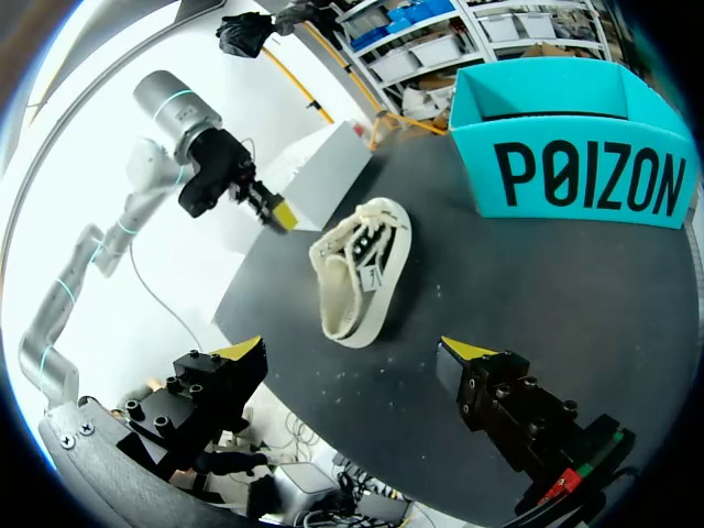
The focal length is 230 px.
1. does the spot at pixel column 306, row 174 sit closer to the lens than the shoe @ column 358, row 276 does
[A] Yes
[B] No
B
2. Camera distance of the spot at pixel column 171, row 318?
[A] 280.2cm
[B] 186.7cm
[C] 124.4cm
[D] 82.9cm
C
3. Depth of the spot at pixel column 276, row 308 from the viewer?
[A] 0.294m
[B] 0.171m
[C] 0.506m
C
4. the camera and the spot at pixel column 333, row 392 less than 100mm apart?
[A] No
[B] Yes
A
